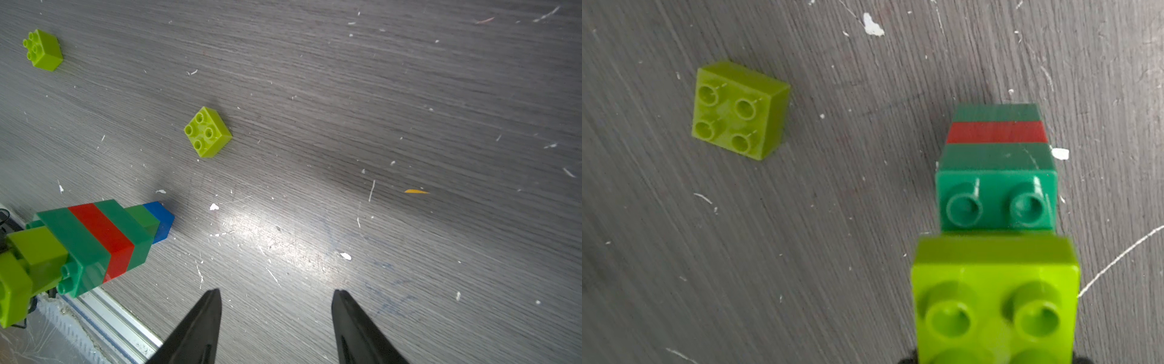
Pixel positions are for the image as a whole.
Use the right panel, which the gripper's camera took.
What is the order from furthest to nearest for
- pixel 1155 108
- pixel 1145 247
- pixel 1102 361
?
pixel 1102 361 → pixel 1145 247 → pixel 1155 108

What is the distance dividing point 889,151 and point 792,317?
0.124 metres

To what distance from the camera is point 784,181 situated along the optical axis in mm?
231

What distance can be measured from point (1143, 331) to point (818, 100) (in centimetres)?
22.2

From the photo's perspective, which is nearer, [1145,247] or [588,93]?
[1145,247]

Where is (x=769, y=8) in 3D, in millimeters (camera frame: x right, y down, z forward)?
(-43, -73, 195)

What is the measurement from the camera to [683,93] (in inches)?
8.87

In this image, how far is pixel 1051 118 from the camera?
176 mm

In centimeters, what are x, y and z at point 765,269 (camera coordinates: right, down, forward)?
(-5.7, 4.6, 26.0)

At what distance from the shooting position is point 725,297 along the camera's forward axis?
0.909 ft

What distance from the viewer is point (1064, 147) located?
17.9cm

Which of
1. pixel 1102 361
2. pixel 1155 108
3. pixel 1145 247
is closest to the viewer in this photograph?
pixel 1155 108

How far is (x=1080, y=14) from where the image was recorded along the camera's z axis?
0.154 meters

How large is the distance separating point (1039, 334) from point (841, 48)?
0.511ft

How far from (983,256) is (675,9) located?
7.59 inches

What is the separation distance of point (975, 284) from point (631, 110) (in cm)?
21.8

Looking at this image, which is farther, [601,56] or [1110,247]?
[601,56]

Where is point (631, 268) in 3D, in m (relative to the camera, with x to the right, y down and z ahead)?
(-0.133, 0.046, 0.285)

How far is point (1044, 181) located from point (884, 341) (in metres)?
0.196

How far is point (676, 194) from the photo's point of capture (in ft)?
0.828

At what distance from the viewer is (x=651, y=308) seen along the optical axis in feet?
0.969

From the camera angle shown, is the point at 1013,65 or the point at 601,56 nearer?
the point at 1013,65

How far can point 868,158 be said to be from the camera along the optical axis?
212 mm
